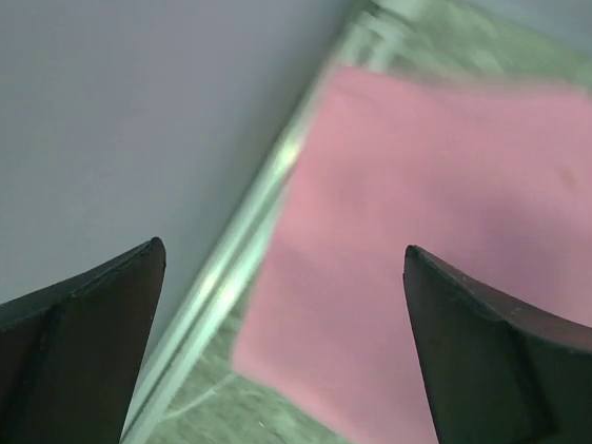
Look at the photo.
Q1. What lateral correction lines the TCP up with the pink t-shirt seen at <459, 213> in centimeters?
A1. right 9.9 centimetres

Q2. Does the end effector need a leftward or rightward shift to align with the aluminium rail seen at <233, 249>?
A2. left

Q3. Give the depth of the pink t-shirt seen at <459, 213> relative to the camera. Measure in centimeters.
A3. 24.1 centimetres

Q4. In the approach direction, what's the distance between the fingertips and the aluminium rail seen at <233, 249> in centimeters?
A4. 10.4 centimetres

